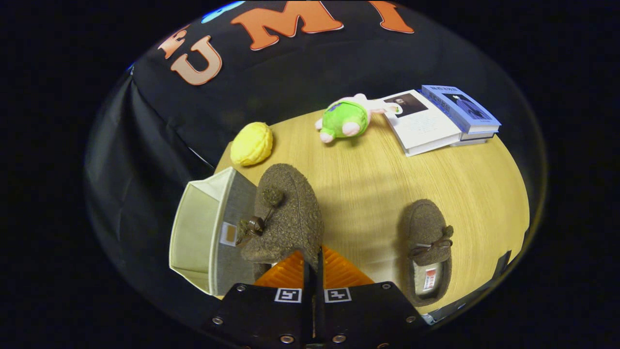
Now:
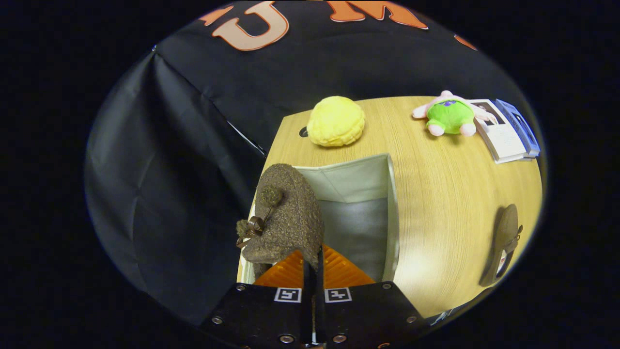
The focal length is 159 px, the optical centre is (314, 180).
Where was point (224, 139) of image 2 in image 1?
[186, 162]
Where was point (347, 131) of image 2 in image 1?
[251, 152]
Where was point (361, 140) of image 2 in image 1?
[271, 157]
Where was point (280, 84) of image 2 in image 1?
[223, 114]
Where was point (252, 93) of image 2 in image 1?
[204, 122]
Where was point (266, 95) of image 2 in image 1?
[214, 123]
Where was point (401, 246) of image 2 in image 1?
hidden
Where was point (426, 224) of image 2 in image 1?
hidden
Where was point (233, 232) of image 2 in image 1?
hidden
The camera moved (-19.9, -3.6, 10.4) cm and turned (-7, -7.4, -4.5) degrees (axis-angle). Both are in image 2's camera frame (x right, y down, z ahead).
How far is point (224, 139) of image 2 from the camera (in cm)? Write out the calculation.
In image 1: (186, 162)
Lens distortion: too large to triangulate
Depth by eye ≈ 65.5 cm
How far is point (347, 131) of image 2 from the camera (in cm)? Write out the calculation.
In image 1: (251, 152)
Lens distortion: too large to triangulate
Depth by eye ≈ 34.9 cm
